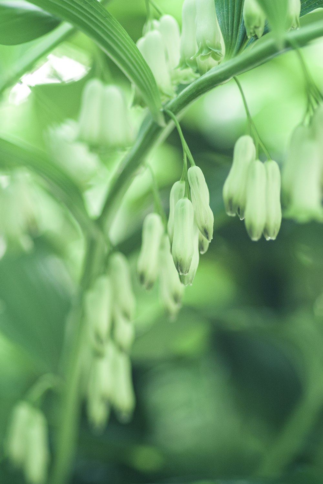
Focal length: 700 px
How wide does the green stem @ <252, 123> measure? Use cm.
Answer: My estimate is 0.1 cm.
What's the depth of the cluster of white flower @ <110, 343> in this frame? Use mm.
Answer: Roughly 199 mm from the viewpoint.
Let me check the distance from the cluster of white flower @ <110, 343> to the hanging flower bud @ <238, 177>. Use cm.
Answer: About 7.3 cm, straight-line.
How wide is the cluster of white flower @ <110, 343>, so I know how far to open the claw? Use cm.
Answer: It's about 1.1 cm across.
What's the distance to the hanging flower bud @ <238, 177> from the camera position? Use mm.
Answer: 148 mm.
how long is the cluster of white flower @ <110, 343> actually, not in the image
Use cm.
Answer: I'd put the cluster of white flower @ <110, 343> at 4.6 cm.
